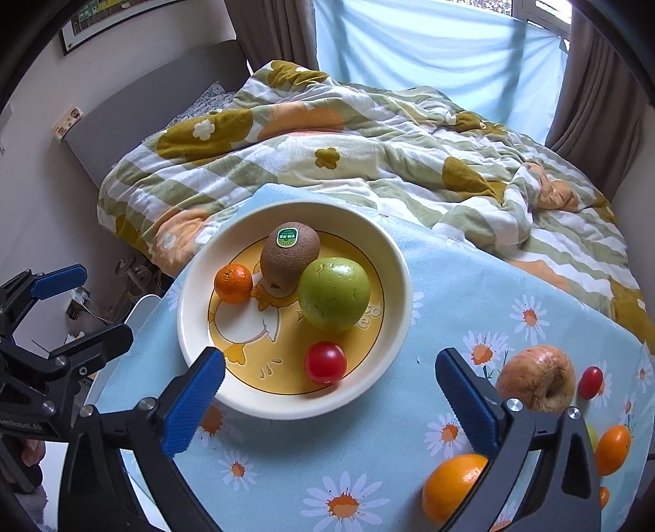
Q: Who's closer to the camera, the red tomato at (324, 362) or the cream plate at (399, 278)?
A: It's the red tomato.
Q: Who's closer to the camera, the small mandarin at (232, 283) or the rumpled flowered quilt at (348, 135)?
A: It's the small mandarin.
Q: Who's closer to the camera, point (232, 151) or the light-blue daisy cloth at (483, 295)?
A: It's the light-blue daisy cloth at (483, 295).
